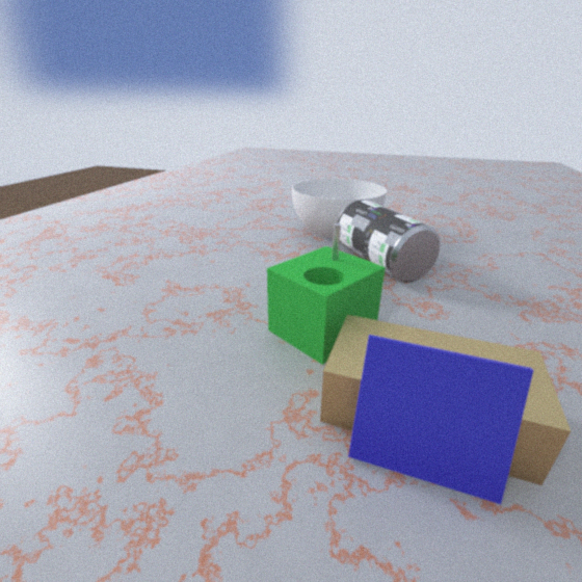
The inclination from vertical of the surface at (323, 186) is 6 degrees.
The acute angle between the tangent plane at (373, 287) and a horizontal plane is 90 degrees.
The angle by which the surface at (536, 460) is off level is 90 degrees.
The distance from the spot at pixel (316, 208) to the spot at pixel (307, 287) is 25.3 centimetres.
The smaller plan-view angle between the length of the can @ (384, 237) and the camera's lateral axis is 67 degrees.
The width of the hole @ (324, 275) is 3.2 centimetres.
